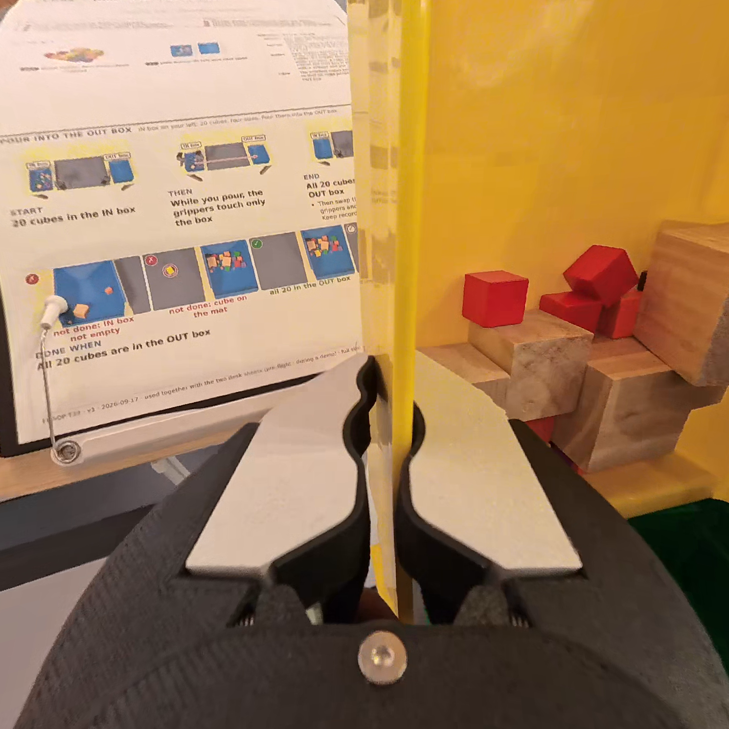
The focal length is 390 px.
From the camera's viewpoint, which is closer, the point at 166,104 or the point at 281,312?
the point at 281,312

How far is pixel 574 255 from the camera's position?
0.178 metres

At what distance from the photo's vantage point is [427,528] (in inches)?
2.64

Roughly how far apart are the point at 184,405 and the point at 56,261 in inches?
4.62

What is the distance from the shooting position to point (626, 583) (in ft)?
0.187

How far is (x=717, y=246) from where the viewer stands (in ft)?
0.464

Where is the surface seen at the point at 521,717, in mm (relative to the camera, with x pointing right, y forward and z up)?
(18, 41, -40)

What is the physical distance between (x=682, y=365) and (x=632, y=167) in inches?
3.54

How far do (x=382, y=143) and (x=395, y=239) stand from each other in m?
0.021

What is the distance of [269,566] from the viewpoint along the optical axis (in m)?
0.062

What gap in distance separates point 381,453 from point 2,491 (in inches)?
8.84

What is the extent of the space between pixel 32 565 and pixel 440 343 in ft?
1.391

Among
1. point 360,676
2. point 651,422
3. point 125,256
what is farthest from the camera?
point 125,256

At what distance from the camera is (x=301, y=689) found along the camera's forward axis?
0.045 meters

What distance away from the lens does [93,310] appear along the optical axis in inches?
9.70

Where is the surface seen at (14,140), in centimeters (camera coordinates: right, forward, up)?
(-21.7, 26.8, 13.9)

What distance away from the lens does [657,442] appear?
0.170m

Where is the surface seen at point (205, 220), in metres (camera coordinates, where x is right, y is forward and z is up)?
(-0.102, 0.269, 0.092)

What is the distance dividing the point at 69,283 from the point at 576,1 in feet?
0.936

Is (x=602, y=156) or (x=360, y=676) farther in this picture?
(x=602, y=156)

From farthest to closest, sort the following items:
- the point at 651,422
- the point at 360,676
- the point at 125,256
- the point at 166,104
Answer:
1. the point at 166,104
2. the point at 125,256
3. the point at 651,422
4. the point at 360,676

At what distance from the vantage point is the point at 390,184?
0.245ft
